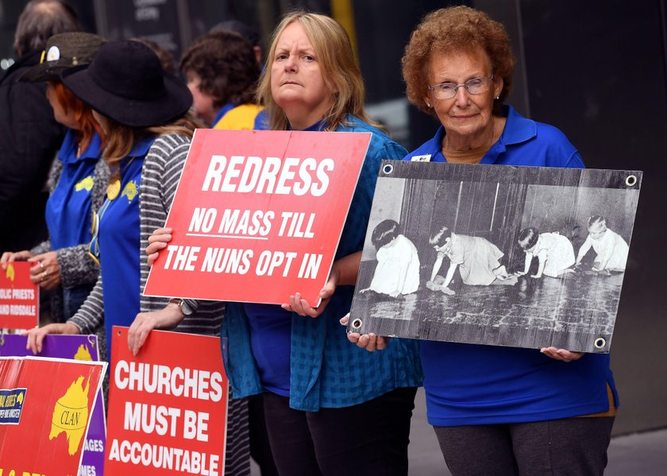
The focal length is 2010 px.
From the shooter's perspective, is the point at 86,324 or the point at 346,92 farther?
the point at 86,324

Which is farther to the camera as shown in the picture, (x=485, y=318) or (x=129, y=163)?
(x=129, y=163)

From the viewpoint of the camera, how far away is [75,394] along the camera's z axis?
23.5 ft

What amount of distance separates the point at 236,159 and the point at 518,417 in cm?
158

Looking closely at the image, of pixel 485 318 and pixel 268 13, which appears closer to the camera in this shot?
pixel 485 318

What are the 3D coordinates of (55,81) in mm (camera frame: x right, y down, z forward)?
(-1111, -624, 8016)

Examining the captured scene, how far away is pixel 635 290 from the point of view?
983cm

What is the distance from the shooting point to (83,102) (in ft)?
24.6

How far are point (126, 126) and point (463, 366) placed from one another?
249 centimetres

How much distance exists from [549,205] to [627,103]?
4.65 m

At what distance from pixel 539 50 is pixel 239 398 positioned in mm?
3295

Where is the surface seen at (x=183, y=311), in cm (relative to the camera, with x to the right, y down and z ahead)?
(-51, 25, 682)

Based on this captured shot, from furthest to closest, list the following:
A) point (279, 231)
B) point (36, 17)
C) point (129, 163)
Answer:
1. point (36, 17)
2. point (129, 163)
3. point (279, 231)

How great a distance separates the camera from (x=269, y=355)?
621cm

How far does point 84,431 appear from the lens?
707 centimetres

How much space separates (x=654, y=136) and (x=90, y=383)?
3574mm

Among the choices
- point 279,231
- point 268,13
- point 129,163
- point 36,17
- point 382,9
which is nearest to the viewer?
point 279,231

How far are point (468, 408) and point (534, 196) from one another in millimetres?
611

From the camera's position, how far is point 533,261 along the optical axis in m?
5.04

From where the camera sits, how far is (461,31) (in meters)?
5.41

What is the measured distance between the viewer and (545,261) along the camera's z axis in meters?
5.02

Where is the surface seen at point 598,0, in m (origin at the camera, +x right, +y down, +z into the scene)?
(1.25, -1.12, 9.45)

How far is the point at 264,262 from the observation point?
598 centimetres
